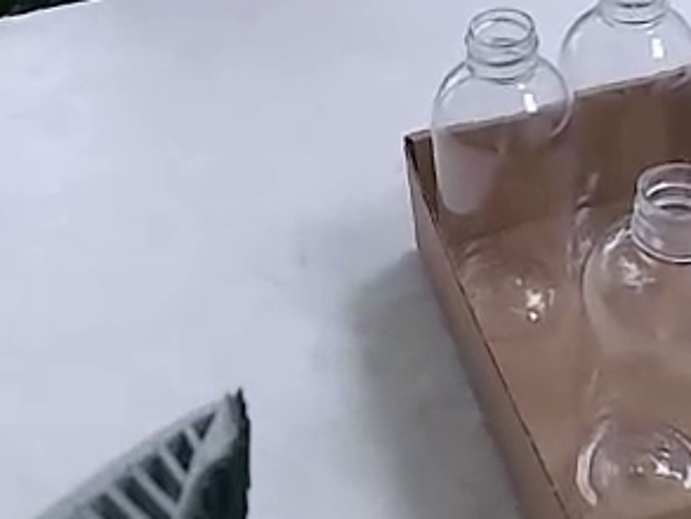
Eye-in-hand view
Going by depth from the camera, is the spot at x=661, y=378 the nearer one relative to the spot at x=102, y=404?
A: Yes
B: No
A
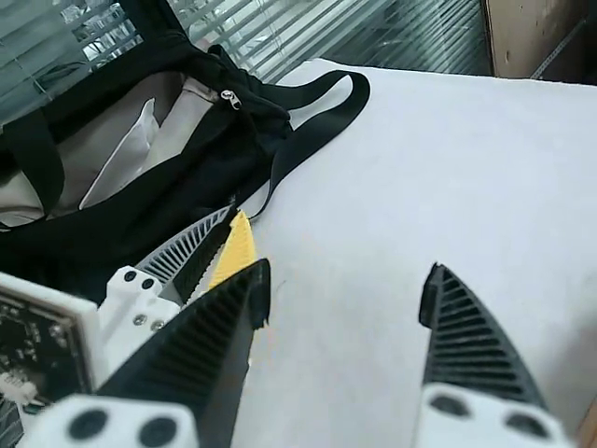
Going by depth from the camera, is the spot at x=273, y=331 the nearer one relative to the spot at x=453, y=140?
A: Yes
B: No
A
